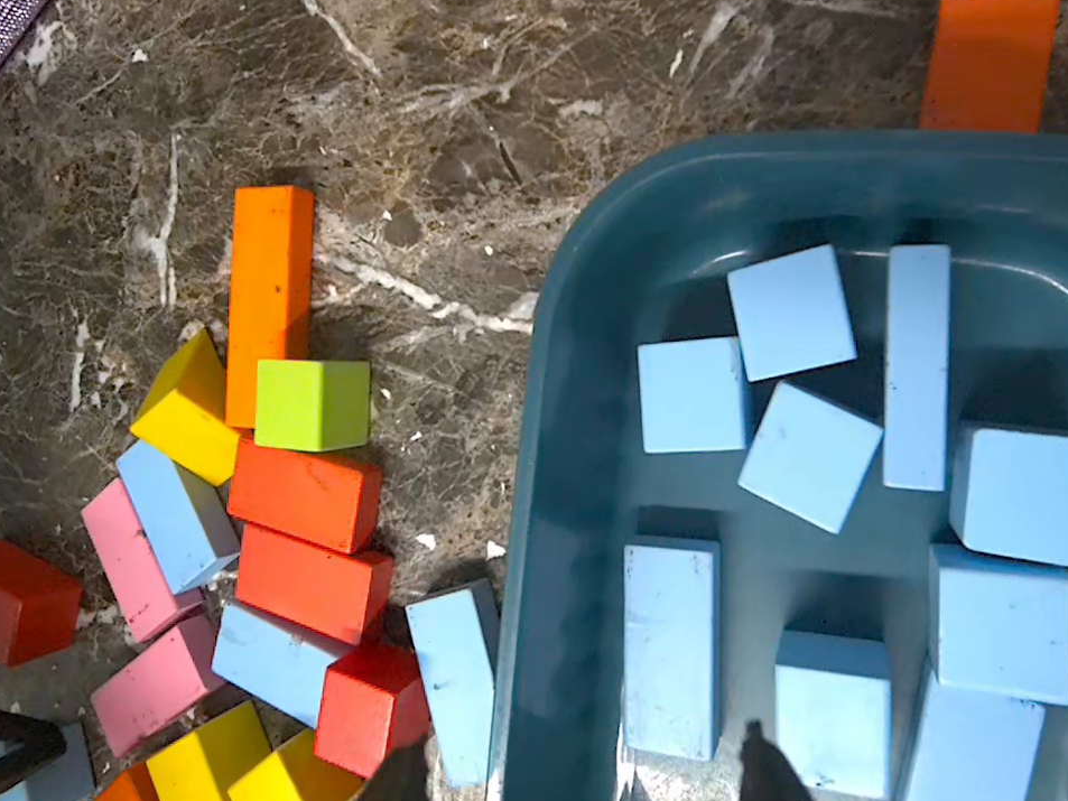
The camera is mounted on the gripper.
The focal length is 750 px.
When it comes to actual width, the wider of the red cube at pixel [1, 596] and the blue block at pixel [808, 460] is the red cube.
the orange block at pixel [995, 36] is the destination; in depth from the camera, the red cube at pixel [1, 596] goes closer
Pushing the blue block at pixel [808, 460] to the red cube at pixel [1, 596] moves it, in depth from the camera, farther
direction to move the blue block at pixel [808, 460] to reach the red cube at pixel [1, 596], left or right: left
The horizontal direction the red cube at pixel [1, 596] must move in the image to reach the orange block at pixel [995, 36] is right.
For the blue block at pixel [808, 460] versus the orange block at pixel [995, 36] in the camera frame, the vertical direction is down.
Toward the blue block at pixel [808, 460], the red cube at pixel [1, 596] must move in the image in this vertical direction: up.
